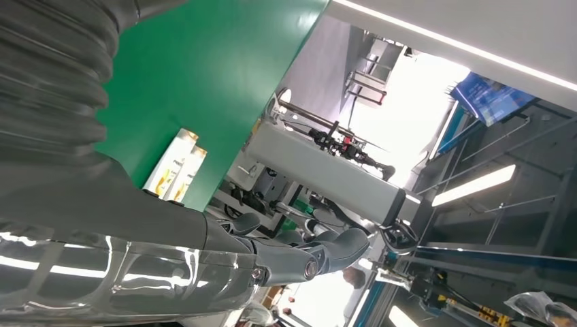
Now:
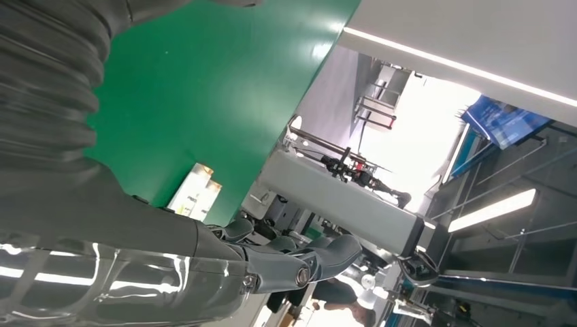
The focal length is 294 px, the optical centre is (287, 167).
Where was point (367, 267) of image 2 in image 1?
hidden
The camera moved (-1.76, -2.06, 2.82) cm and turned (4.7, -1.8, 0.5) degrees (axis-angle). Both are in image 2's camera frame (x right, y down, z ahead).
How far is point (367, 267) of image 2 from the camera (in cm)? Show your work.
Same point in image 1: hidden, so can't triangulate
Depth by eye ~ 177.3 cm
